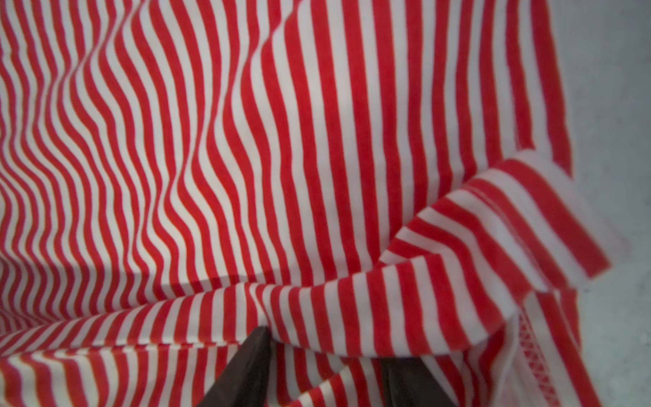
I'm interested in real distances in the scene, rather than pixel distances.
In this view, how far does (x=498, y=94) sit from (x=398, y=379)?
9.2cm

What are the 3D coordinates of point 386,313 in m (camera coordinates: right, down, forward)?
(0.020, 0.034, 0.080)

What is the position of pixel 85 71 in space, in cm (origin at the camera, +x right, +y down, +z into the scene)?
(-11.2, -5.8, 11.0)

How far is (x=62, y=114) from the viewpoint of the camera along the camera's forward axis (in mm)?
114

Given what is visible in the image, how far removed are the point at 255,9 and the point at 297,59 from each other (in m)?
0.025

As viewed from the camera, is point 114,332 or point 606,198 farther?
point 114,332

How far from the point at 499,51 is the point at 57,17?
0.610 ft

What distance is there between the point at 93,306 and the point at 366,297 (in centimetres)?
14.4

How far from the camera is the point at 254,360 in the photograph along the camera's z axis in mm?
75

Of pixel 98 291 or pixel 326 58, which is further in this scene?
pixel 98 291

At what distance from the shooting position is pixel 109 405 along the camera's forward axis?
107 mm

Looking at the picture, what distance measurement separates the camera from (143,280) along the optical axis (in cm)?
11.8

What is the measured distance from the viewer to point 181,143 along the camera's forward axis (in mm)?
106

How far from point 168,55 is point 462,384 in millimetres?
167

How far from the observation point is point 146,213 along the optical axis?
11.3cm

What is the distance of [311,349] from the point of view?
0.090 meters

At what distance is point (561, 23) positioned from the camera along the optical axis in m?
0.075

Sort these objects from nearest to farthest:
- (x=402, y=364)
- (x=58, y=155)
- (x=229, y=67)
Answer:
(x=402, y=364) < (x=229, y=67) < (x=58, y=155)

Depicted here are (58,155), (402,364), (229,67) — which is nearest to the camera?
(402,364)

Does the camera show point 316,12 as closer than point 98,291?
Yes

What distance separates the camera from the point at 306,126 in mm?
92

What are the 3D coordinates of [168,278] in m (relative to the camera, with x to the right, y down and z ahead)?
(-0.076, 0.034, 0.115)

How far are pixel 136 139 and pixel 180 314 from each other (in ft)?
0.256
